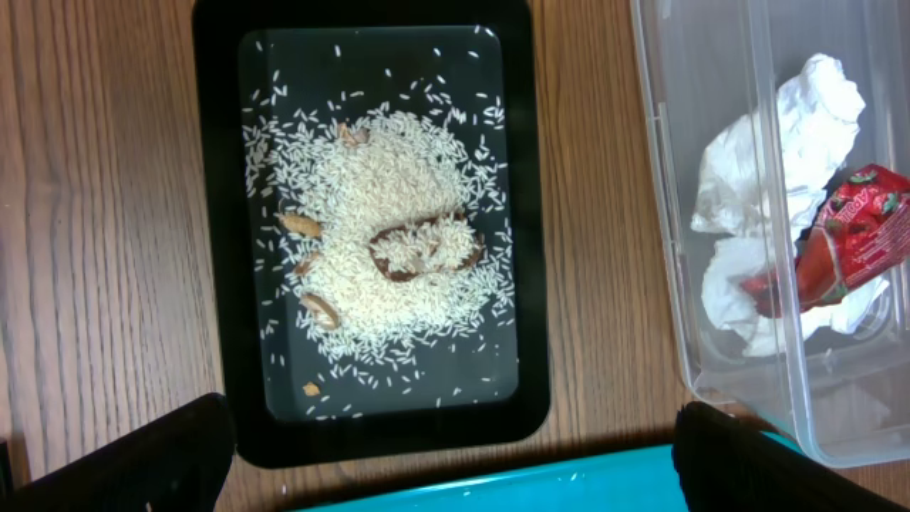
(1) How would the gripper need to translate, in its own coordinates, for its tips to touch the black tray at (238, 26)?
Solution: left: 134 mm / up: 76 mm / forward: 242 mm
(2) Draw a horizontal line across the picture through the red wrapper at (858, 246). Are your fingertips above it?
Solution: no
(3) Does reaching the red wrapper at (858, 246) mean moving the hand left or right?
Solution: right
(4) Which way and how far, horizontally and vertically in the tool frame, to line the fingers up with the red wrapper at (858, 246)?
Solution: right: 265 mm / down: 54 mm
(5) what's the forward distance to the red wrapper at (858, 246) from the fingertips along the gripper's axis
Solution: 204 mm
